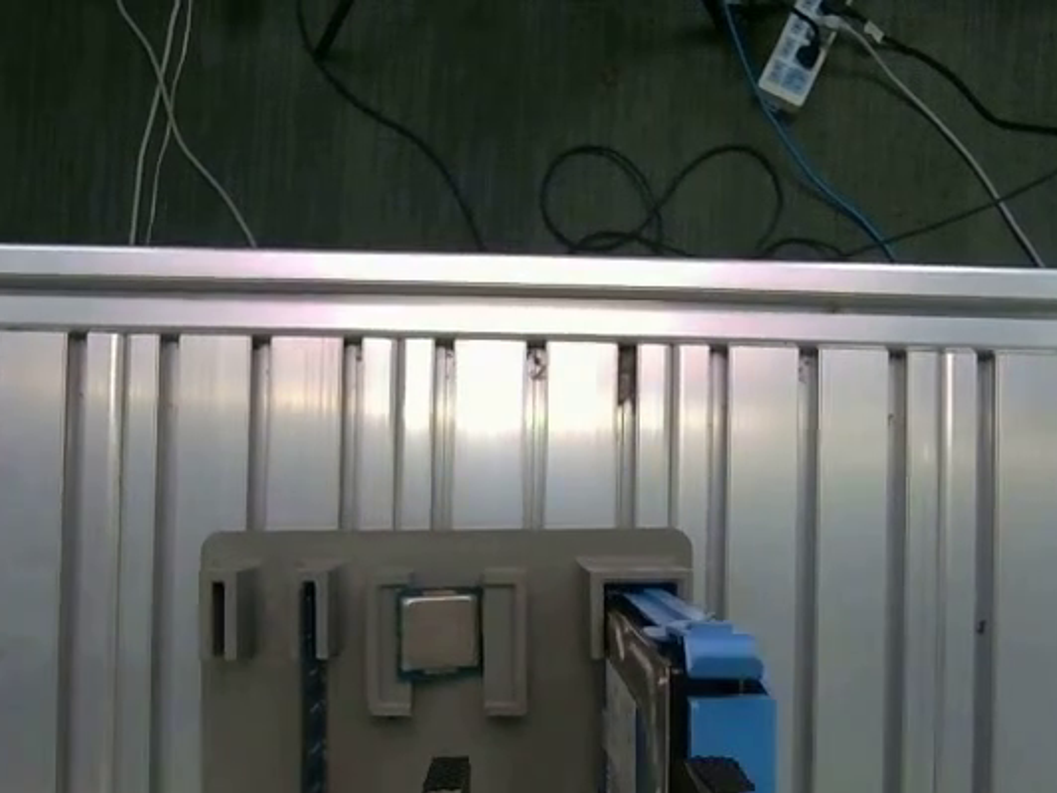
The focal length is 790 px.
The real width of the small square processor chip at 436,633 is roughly 1.2 inches.
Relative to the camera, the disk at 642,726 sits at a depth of 8.5 inches.
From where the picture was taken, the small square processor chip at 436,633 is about 12.7 inches away.
